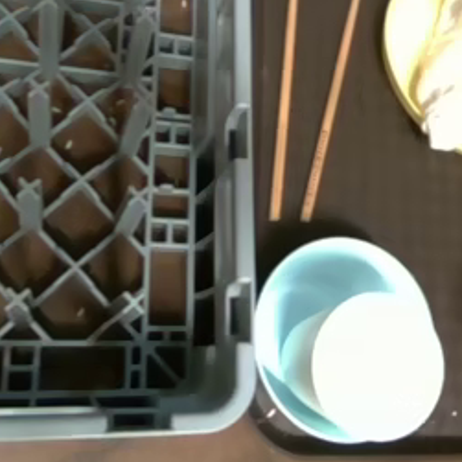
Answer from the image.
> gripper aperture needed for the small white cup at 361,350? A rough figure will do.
about 0.08 m
